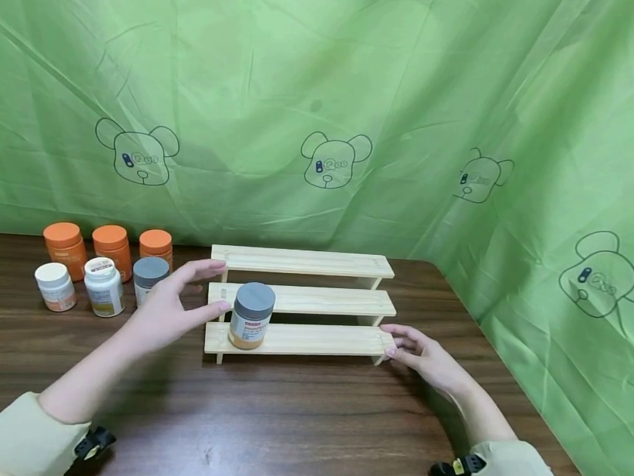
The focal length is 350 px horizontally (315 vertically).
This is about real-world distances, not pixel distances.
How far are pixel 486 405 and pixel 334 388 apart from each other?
193mm

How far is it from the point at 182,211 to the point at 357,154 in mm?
322

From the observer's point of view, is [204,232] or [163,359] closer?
[163,359]

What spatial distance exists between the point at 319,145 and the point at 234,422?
47.2 centimetres

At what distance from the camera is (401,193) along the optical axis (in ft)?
2.345

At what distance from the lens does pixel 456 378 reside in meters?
0.498

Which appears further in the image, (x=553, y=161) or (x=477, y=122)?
(x=477, y=122)

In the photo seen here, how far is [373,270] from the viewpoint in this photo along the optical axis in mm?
596

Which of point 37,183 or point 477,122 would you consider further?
point 477,122

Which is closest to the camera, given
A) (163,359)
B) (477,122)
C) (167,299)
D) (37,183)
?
(167,299)

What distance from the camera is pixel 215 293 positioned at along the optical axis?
515mm

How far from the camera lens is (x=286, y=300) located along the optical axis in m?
0.534

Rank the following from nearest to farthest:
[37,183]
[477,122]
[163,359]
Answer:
1. [163,359]
2. [37,183]
3. [477,122]

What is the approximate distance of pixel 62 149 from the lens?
49.4 centimetres

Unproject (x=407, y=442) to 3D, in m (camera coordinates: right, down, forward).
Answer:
(0.122, 0.308, 0.491)

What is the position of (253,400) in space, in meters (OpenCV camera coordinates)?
(-0.089, 0.253, 0.477)

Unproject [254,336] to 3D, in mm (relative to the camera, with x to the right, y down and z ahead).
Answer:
(-86, 149, 469)

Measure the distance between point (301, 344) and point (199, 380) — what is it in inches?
6.31

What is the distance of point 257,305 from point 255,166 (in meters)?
0.261

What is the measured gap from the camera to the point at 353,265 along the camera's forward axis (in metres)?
0.594

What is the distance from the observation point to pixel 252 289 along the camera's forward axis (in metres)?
0.450

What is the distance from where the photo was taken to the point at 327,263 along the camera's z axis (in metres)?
0.586

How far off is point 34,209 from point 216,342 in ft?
1.373
